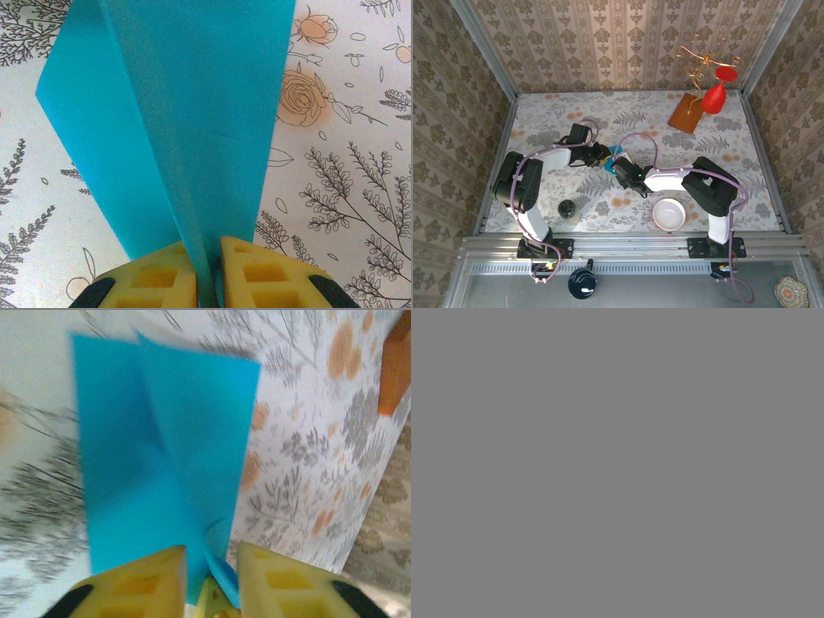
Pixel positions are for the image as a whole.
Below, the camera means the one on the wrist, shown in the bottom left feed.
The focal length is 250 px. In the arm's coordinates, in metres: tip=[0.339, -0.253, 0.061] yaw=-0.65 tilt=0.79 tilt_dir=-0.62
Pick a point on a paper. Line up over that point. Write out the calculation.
Paper: at (160, 438)
Going straight down, the gripper lands at: (149, 510)
Offset right in the picture ≈ 0.009 m
Offset up in the picture ≈ 0.034 m
Picture right, in the arm's axes = (cos(yaw), sin(yaw)) = (cos(-0.65), sin(-0.65)) = (0.796, -0.605)
Picture up, in the arm's axes = (-sin(yaw), cos(yaw)) = (0.605, 0.796)
Move = offset right × picture right + offset up × picture up = 0.009 × (0.796, -0.605) + 0.034 × (0.605, 0.796) = (0.028, 0.022) m
Goal = tip + move = (0.339, -0.253) + (0.028, 0.022) = (0.367, -0.231) m
Distance to move = √(0.028² + 0.022²) = 0.036 m
Already lined up (within 0.02 m)? 0.036 ≥ 0.02, so no
